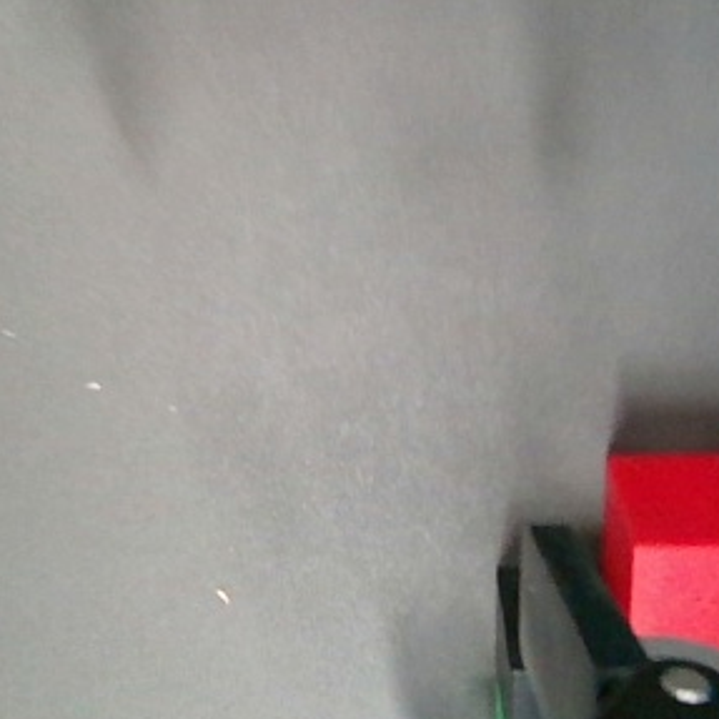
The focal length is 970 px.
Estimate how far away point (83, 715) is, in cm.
27.9
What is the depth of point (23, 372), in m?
0.243
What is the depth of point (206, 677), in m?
0.270
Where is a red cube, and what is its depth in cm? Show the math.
Location: (702, 547)
Edge pixels: (702, 454), (702, 642)
Span in pixels = 642 - 454 = 188 px
Actual span: about 4.3 cm
Distance from the camera = focal length * actual span / span in pixels = 970 * 4.3 / 188 = 22.2 cm
